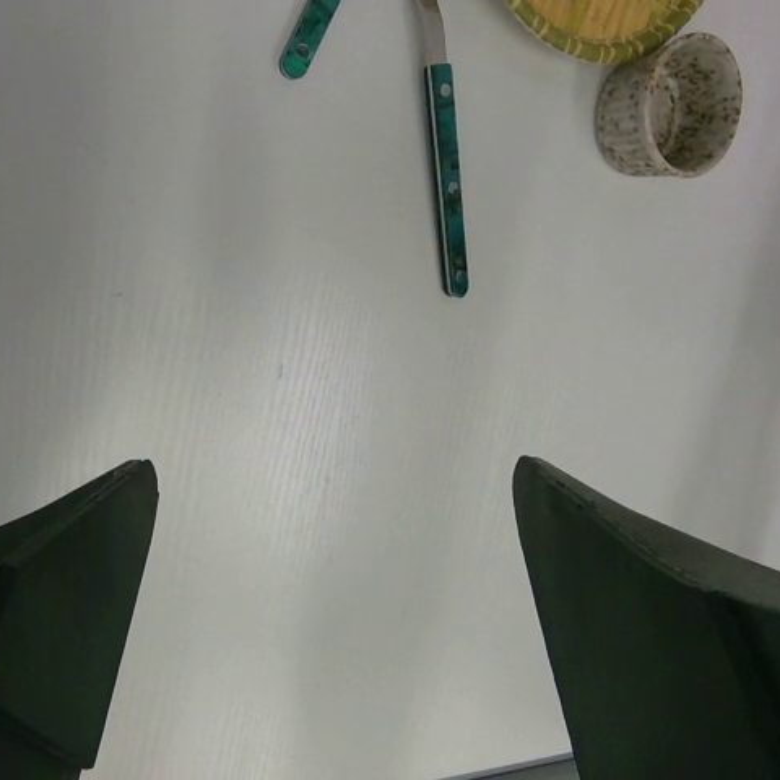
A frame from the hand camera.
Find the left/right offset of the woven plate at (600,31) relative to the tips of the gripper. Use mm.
Right 137 millimetres.

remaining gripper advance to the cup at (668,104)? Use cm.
Around 28.7 centimetres.

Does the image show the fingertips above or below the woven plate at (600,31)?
Below.

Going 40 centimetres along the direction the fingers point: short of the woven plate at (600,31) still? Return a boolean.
False

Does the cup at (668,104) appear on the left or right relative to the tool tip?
Right.

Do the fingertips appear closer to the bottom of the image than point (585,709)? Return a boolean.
False.

